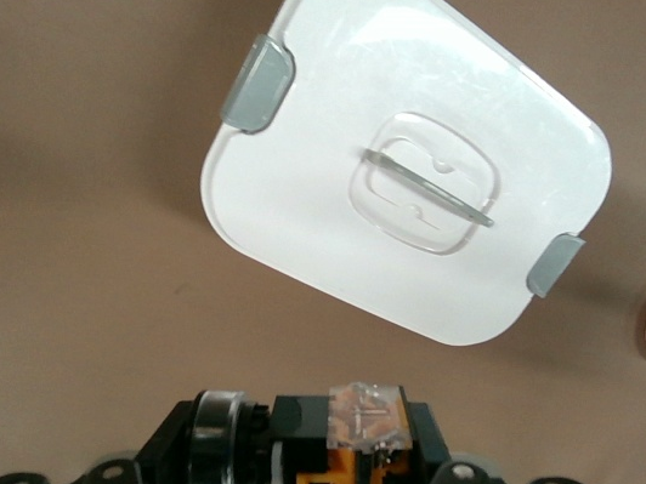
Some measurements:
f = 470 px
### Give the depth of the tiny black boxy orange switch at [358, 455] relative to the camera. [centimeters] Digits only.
11.9

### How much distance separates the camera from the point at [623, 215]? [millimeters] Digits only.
618

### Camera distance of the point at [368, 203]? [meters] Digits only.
0.381

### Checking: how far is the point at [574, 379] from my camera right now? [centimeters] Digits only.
71.2

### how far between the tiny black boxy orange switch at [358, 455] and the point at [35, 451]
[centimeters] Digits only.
63.1

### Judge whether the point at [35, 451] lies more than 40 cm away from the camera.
yes

